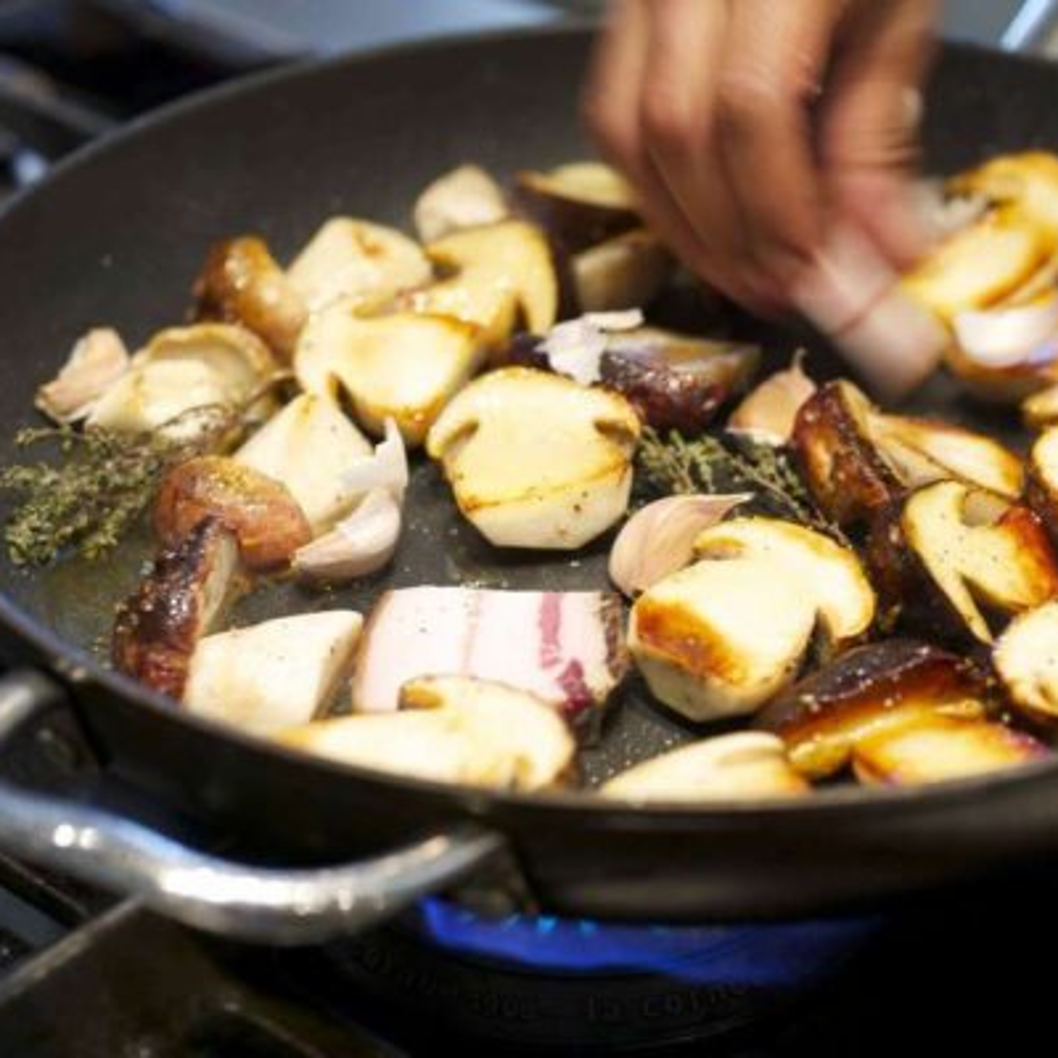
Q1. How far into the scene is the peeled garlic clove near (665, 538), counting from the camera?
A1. 52.3 centimeters

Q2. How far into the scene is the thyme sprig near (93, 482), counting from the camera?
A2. 53.5 centimeters

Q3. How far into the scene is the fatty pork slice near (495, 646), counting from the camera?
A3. 49.5 centimeters

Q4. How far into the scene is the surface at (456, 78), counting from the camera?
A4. 64.6 centimeters

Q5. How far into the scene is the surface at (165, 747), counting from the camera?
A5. 43.2 centimeters

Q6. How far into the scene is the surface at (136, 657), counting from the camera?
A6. 49.3 centimeters

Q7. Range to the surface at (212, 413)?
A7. 55.5 centimeters

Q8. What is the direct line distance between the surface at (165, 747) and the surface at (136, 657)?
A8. 6.4 centimeters

